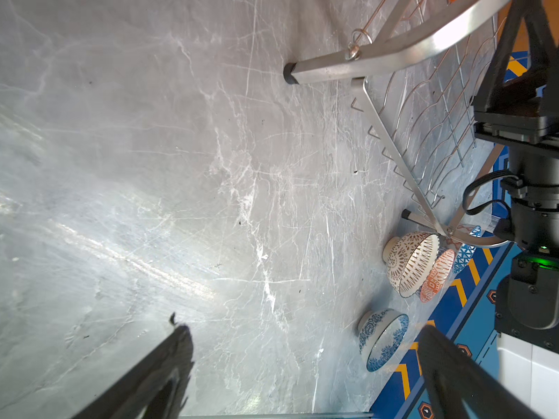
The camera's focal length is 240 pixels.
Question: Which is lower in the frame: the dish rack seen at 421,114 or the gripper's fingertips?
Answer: The gripper's fingertips are lower in the frame.

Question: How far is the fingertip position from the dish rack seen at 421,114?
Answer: It measures 348 mm.

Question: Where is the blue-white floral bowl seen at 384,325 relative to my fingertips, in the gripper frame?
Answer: Go 139 mm to the right, 275 mm down and 219 mm forward.

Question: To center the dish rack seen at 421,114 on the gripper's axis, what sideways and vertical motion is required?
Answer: In the tool frame, pointing the fingers straight at the dish rack seen at 421,114 calls for a shift of 171 mm to the right and 46 mm up.

